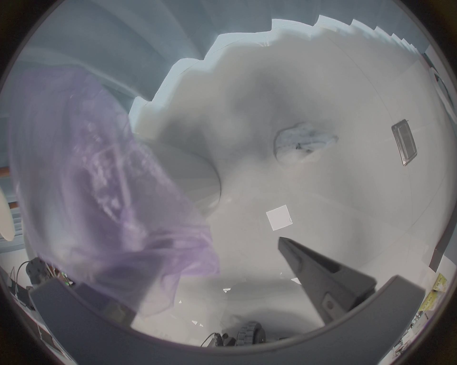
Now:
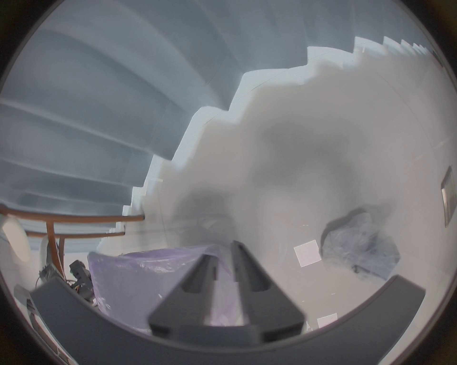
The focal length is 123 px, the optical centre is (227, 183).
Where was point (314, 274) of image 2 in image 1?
[272, 172]
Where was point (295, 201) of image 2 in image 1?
[251, 116]
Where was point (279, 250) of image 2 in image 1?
[241, 154]
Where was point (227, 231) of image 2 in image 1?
[199, 148]
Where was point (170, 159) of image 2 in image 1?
[151, 100]
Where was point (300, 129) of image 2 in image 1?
[257, 71]
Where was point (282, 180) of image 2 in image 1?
[242, 103]
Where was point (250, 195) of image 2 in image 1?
[217, 117]
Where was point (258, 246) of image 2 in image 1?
[225, 154]
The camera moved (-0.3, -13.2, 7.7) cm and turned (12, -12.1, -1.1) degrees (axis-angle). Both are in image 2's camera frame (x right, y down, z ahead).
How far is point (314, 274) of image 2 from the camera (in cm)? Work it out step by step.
In image 1: (272, 172)
Lens distortion: too large to triangulate
Depth ~ 16.2 cm
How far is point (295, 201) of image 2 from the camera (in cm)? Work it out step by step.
In image 1: (251, 116)
Lens distortion: too large to triangulate
Depth ~ 20.3 cm
